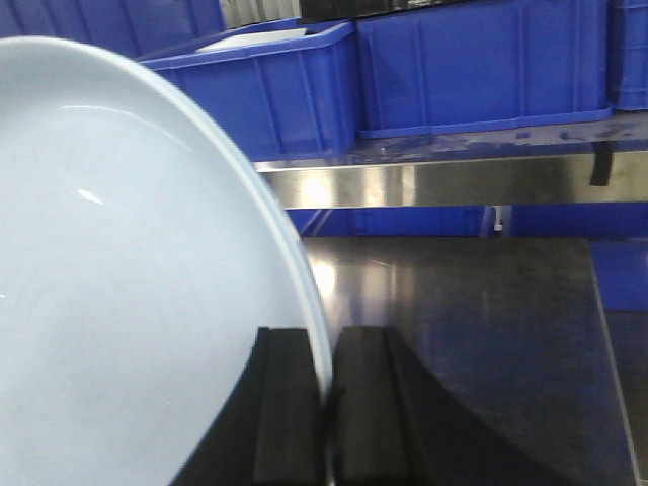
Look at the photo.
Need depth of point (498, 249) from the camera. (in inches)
24.4 in
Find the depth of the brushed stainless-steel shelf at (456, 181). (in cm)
61.0 cm
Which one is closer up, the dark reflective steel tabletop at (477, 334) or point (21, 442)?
point (21, 442)
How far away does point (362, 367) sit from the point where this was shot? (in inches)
3.9 in
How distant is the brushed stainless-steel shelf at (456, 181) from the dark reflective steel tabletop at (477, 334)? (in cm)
20.2 cm
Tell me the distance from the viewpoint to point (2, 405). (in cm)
15.5 cm
